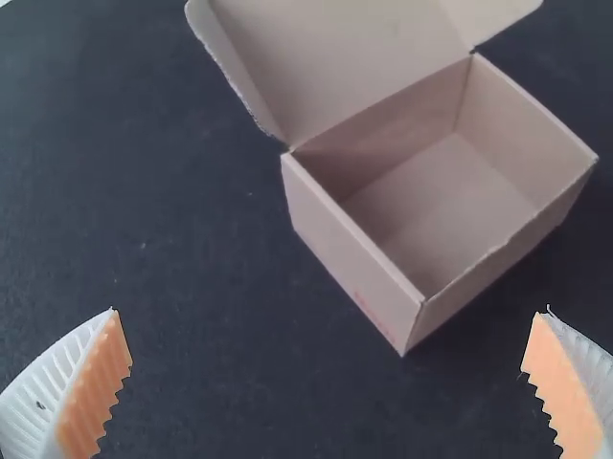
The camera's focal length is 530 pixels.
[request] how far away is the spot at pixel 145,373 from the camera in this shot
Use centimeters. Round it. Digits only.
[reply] 34
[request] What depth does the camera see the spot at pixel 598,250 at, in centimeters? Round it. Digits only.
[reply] 38
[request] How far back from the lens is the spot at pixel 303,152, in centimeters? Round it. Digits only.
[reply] 33
